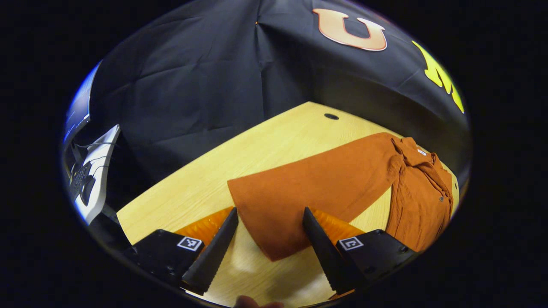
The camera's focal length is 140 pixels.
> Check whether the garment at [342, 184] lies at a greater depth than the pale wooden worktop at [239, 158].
nope
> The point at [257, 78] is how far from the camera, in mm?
483 millimeters
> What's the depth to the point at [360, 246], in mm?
54 millimeters
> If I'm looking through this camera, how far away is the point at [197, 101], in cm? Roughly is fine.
44 centimeters
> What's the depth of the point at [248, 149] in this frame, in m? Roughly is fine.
0.24 meters
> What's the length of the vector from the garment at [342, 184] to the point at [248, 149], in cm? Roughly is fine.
17 centimeters
